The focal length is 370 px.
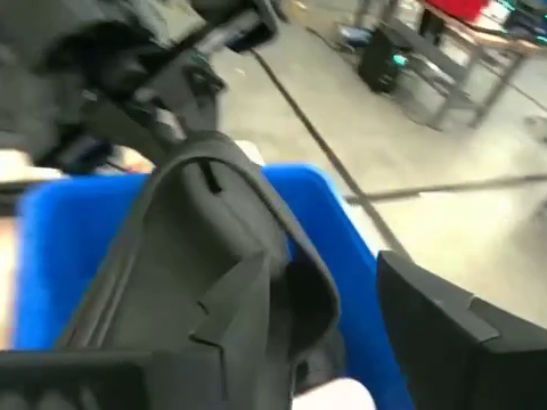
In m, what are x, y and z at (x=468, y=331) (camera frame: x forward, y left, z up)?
(0.061, -0.033, -0.022)

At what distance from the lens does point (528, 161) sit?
11.079ft

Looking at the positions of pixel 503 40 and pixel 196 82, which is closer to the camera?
pixel 196 82

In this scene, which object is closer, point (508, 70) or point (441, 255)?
point (441, 255)

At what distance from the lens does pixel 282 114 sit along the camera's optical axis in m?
2.93

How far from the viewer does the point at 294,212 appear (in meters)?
0.69

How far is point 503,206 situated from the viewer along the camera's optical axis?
8.919 feet

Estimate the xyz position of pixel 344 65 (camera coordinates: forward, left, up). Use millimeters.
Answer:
(3998, -782, 1526)

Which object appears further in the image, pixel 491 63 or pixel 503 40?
pixel 491 63

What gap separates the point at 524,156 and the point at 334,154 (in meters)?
2.14

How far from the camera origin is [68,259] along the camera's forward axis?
0.57 metres

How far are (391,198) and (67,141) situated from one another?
2.40m

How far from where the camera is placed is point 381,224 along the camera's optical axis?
88.68 inches

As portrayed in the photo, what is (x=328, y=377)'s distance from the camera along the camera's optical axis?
496 mm

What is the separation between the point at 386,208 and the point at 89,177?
6.915 feet

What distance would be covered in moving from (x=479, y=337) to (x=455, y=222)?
8.756 ft

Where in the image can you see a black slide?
[218, 251]

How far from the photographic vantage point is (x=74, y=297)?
59.9cm
